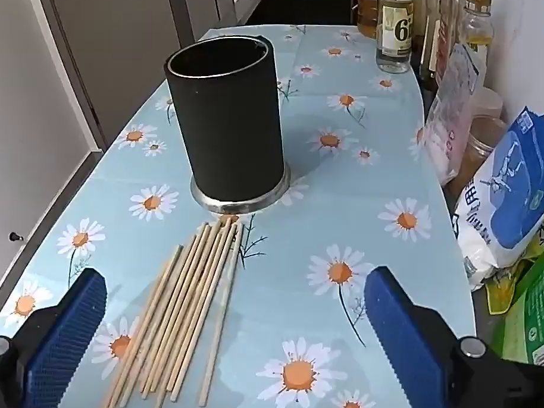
How wide does the hand have to open to take the black cylindrical holder?
=> Around 10.0 cm
How long is the black cylindrical holder please?
=> Around 19.6 cm
